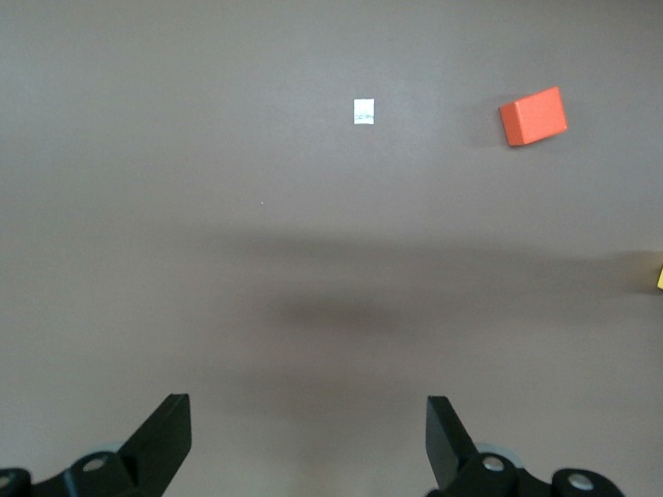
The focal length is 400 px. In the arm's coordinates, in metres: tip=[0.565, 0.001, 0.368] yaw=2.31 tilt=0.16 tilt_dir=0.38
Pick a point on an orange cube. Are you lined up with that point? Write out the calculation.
Orange cube: pixel (532, 118)
Going straight down, the gripper lands at: (342, 232)
Gap right in the image ≈ 0.215 m
Gap up in the image ≈ 0.134 m
Image right, in the arm's axes = (cos(yaw), sin(yaw)) = (cos(2.31), sin(2.31)) = (-0.674, 0.739)
Image up, in the arm's axes = (-sin(yaw), cos(yaw)) = (-0.739, -0.674)
Move = gap right × image right + gap up × image up = 0.215 × (-0.674, 0.739) + 0.134 × (-0.739, -0.674) = (-0.244, 0.069) m
Target = tip + move = (0.565, 0.001) + (-0.244, 0.069) = (0.321, 0.070) m
Distance to move = √((-0.244)² + 0.069²) = 0.254 m
Lined up (within 0.02 m)? 0.254 ≥ 0.02, so no
